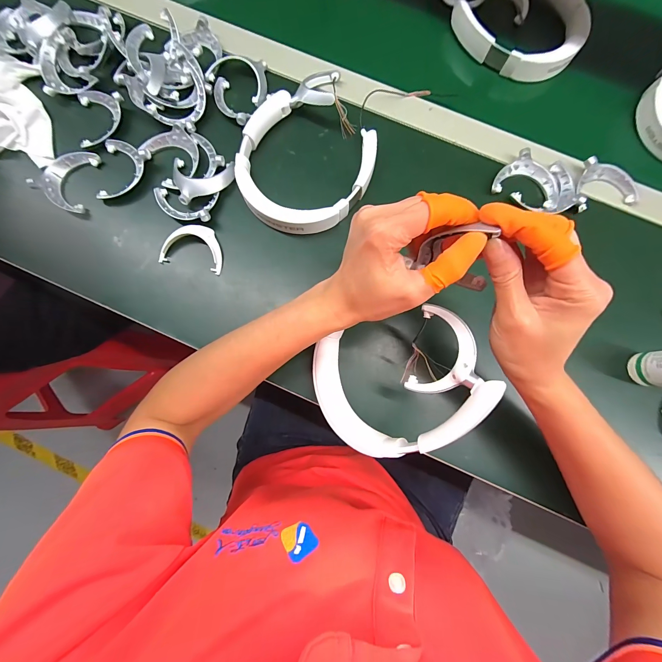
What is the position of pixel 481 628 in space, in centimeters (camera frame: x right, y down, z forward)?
(9.6, 19.0, 19.1)

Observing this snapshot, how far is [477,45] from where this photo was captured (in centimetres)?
37.9

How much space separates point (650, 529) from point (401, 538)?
0.187 m

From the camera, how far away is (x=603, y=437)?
0.222 metres

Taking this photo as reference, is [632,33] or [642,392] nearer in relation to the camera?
[642,392]

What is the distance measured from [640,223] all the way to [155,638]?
56.1 centimetres

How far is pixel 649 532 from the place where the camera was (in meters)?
0.226

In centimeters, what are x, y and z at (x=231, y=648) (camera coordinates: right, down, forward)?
(-4.8, 15.4, 14.5)

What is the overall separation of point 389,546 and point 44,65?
2.069 ft

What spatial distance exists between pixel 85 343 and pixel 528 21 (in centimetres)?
91.1

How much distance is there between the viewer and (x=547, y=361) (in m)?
0.196

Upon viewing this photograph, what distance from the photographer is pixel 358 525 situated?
0.234m

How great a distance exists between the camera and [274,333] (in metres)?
0.243

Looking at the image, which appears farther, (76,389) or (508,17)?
(76,389)

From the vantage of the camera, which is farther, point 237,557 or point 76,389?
point 76,389

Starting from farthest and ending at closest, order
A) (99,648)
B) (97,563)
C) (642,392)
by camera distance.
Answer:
(642,392) → (97,563) → (99,648)

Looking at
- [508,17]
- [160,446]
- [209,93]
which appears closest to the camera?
[160,446]

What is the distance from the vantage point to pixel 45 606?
0.145 meters

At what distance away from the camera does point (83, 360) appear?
24.75 inches

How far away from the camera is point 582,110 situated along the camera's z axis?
0.400 meters

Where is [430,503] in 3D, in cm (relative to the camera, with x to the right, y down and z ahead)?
(15.4, 26.6, 46.2)

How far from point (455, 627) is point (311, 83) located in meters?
0.521

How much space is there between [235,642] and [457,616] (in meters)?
0.142
